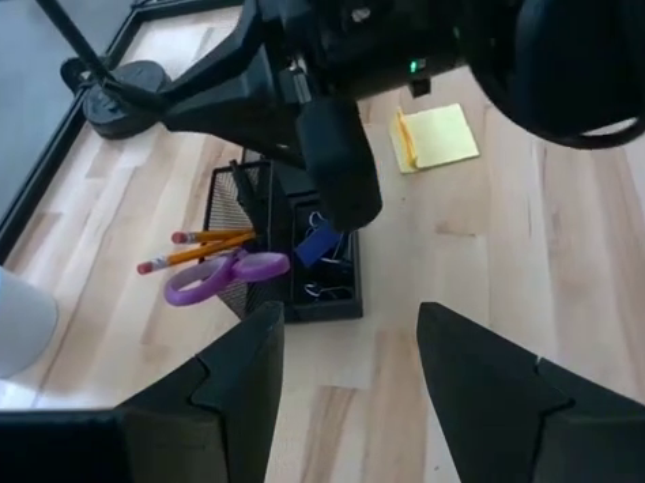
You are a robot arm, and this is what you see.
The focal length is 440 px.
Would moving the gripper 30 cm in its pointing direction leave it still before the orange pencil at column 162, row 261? No.
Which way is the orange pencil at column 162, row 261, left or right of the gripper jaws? Left.
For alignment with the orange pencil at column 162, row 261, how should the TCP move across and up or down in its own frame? Left 10.6 cm; down 5.1 cm.
